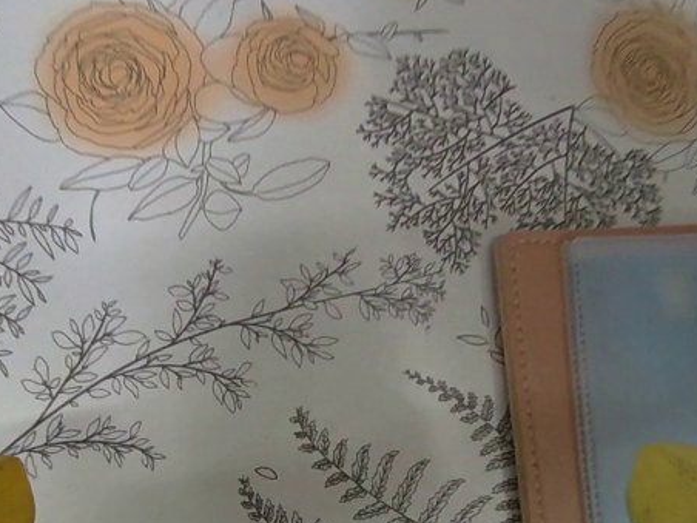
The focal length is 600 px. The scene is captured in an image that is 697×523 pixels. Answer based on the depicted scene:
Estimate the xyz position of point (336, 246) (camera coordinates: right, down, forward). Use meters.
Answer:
(-0.003, -0.004, 0.149)

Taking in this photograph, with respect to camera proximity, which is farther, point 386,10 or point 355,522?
point 386,10

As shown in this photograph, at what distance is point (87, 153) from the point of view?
140mm

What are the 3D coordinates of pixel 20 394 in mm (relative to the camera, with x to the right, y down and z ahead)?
(-73, 29, 129)

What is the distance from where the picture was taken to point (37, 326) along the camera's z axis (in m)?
0.13

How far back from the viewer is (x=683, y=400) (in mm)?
162

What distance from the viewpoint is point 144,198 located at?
0.14 m

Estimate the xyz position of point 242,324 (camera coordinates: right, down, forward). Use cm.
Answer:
(-2.5, 1.5, 14.2)

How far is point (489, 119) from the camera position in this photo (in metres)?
0.16

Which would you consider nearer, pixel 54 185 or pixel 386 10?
pixel 54 185

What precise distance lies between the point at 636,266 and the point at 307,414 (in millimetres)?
97

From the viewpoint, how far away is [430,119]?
160 millimetres

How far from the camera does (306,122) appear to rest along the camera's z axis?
6.02 inches

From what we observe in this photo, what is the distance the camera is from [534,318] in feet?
0.52

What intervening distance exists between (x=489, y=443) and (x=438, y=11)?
11.5cm

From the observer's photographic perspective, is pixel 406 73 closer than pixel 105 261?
No

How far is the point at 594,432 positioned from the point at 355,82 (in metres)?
0.11

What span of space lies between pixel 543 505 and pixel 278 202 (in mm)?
99

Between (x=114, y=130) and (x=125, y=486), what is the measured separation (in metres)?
0.08

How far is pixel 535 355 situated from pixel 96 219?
113mm

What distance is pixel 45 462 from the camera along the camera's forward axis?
128mm
